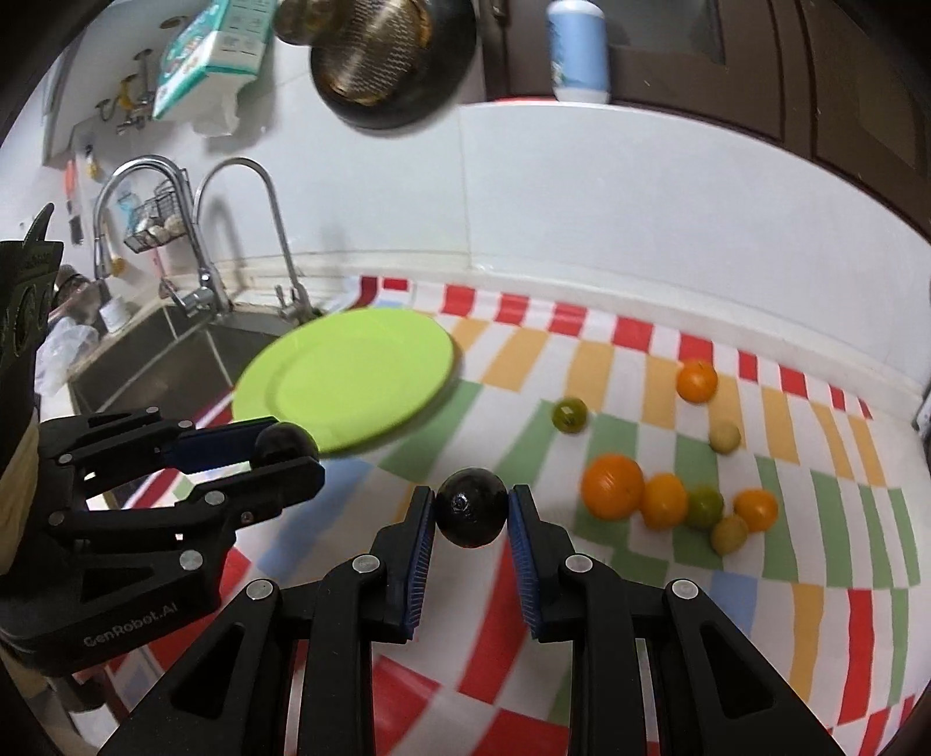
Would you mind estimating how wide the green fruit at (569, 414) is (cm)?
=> 2.8 cm, roughly.
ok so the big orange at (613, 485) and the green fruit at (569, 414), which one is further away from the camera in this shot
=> Probably the green fruit.
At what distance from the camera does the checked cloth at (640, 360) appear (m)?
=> Approximately 0.333 m.
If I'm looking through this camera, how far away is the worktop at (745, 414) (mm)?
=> About 265 mm from the camera.
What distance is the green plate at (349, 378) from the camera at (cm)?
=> Approximately 33.1 cm.
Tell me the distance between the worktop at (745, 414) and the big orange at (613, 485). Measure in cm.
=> Roughly 19.3 cm in a straight line.
